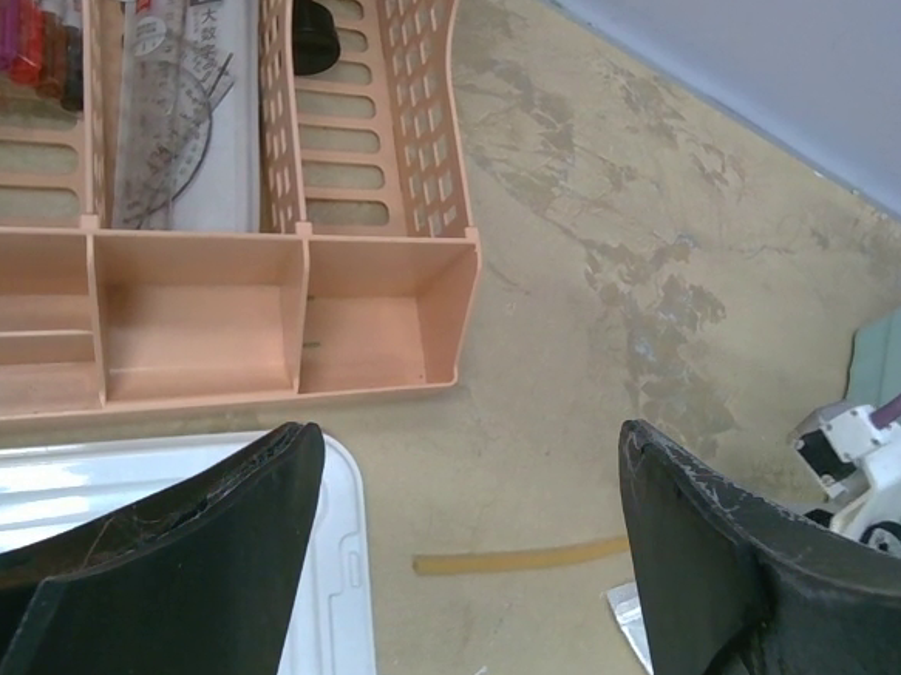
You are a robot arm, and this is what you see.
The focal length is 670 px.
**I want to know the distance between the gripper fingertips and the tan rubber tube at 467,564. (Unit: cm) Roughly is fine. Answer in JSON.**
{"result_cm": 25}

